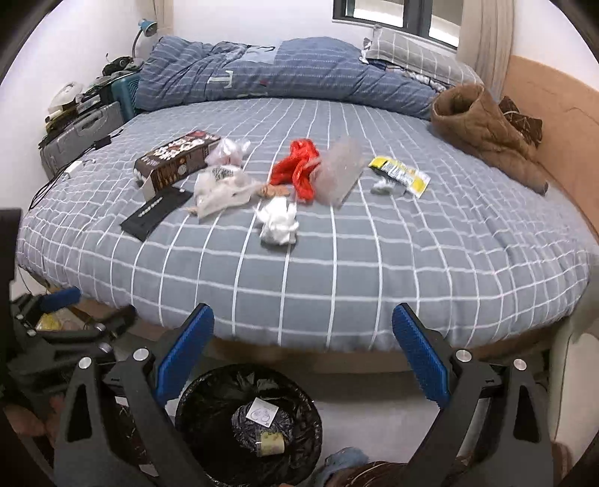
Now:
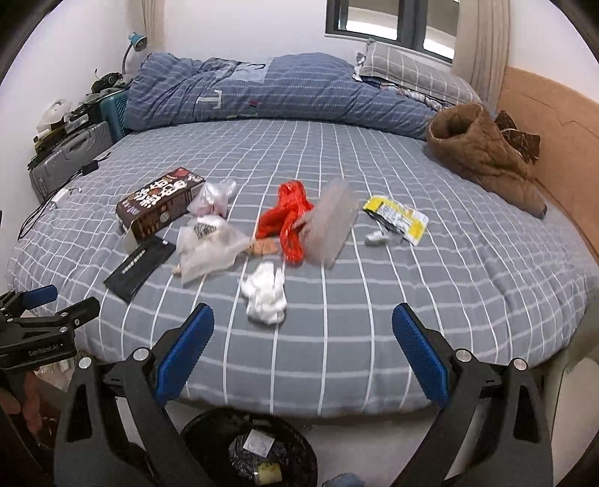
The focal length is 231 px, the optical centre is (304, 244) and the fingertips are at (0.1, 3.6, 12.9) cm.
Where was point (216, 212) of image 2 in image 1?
[232, 163]
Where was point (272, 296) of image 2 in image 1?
[286, 218]
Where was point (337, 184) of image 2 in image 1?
[344, 140]
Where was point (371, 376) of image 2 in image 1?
[379, 304]
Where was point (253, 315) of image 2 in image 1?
[267, 236]
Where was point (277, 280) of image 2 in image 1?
[290, 208]
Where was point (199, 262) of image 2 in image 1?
[216, 200]
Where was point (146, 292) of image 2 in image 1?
[161, 230]
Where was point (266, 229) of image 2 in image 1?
[279, 176]
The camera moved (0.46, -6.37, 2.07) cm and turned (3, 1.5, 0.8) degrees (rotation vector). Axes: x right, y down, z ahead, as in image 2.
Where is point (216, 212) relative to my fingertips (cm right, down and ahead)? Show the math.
Match in image 1: (232, 163)
Lens distortion: too large to triangulate
Estimated depth ≈ 33.4 cm
Right of the camera ≈ -13.6 cm
Down from the camera ≈ -4.9 cm
From the fingertips = (right, down, depth) - fingertips = (-13.6, -4.9, 33.4) - (0.1, 3.6, 12.9) = (-13.7, -8.5, 20.5) cm
Between the fingers? no
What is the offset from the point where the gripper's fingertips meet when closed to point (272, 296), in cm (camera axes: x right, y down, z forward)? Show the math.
Match in image 1: (286, 218)
Lens distortion: small
Corrected for the turn = (286, 218) rotated by (-3, -1.5, -0.8) degrees = (280, 230)
Parallax in y = 230 - 296 = -66 px
Pixels from centre = 230 - 244 = -14 px
Depth = (focal length × move down - pixels from centre × move ahead) / parallax = (231 × (-6.37) - (-14) × 2.07) / (-66) = (-1471.47 - (-28.98)) / (-66) = -1442.49 / (-66) = 21.9 cm
Right of the camera = (x - centre x) × depth / focal length = (272 - 304) × 21.9 / 231 = -3.0 cm
Down from the camera = (y - centre y) × depth / focal length = (296 - 244) × 21.9 / 231 = 4.9 cm
From the fingertips = (right, down, depth) - fingertips = (-3.0, 4.9, 21.9) - (0.1, 3.6, 12.9) = (-3.1, 1.3, 9.0) cm
Between the fingers? no
